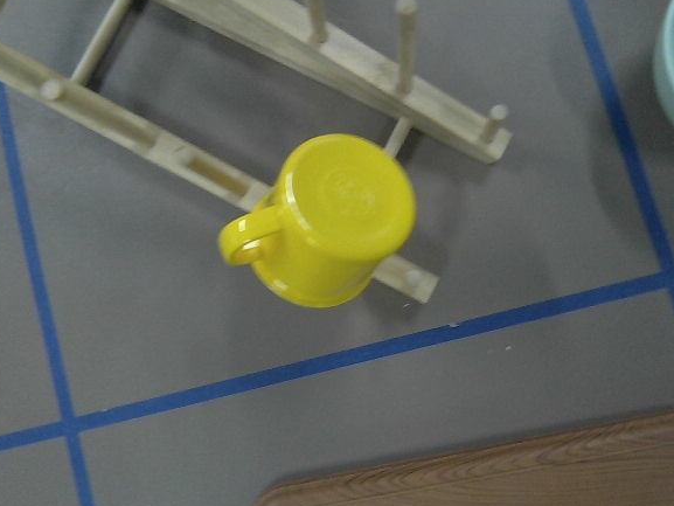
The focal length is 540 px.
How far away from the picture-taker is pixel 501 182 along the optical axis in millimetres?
346

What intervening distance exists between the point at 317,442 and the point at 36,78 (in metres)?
0.259

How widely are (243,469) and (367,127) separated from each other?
23.5cm

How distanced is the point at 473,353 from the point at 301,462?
0.423 feet

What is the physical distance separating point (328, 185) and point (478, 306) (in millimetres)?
147

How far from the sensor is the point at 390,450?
340 millimetres

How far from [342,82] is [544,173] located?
140mm

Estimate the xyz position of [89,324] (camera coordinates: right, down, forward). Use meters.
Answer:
(-0.168, 0.048, 0.367)

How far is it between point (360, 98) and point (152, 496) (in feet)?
0.958

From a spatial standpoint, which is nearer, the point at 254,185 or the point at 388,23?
the point at 254,185

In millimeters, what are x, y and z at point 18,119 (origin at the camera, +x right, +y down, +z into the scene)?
(-225, -94, 382)

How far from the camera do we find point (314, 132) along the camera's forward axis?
0.360m

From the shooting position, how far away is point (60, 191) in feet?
1.233

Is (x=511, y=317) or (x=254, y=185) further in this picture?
(x=511, y=317)

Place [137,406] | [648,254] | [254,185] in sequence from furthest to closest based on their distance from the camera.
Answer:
[137,406] > [648,254] > [254,185]

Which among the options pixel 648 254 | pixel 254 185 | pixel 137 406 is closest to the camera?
pixel 254 185

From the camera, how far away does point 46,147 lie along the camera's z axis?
1.242ft

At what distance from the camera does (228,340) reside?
35.7 centimetres

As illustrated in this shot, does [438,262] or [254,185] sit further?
[438,262]

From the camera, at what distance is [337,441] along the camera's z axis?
344 mm

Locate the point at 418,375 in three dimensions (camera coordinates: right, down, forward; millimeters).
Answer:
(52, 77, 342)

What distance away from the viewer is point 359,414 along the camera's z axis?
1.129ft

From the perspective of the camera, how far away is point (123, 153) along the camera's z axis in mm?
373
